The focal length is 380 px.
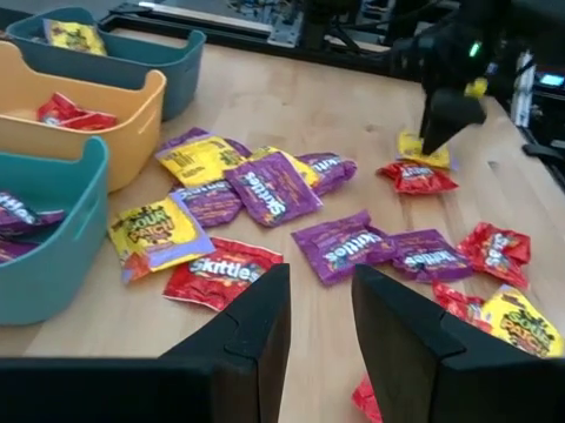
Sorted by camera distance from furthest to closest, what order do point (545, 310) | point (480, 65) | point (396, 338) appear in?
point (480, 65) > point (545, 310) > point (396, 338)

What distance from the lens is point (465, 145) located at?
56.0cm

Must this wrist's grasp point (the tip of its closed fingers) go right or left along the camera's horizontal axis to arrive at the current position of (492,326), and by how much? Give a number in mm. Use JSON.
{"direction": "right", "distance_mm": 155}

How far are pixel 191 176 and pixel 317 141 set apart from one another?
0.619 feet

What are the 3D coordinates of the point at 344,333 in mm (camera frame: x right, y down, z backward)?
(48, 95, -295)

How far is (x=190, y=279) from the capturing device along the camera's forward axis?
307 mm

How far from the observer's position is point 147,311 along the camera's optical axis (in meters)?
0.288

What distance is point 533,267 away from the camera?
37.8 cm

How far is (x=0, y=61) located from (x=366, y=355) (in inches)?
19.57

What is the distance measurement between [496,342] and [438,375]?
0.011m

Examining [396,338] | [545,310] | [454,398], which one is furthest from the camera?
[545,310]

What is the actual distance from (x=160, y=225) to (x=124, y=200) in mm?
59

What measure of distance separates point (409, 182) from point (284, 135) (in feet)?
0.563

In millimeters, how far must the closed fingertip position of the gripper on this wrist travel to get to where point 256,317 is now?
41

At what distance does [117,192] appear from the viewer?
0.377 metres

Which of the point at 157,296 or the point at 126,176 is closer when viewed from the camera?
the point at 157,296

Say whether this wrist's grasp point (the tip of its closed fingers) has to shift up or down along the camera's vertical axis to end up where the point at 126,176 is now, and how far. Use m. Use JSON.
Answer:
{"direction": "up", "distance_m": 0.054}

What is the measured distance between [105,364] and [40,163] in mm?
346

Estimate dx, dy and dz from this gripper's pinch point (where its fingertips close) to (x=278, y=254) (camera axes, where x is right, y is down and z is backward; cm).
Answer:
(-1.7, 1.8, -23.0)

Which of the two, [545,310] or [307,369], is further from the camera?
[545,310]

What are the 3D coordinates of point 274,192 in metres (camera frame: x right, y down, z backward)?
(-0.008, -0.020, -0.393)

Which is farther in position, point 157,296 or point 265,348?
point 157,296

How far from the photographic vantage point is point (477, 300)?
12.79 inches

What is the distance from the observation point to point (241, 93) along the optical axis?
0.578 m

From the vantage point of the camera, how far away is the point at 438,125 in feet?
1.472

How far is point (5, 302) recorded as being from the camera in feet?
0.771

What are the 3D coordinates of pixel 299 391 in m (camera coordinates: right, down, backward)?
(0.012, 0.123, -0.257)
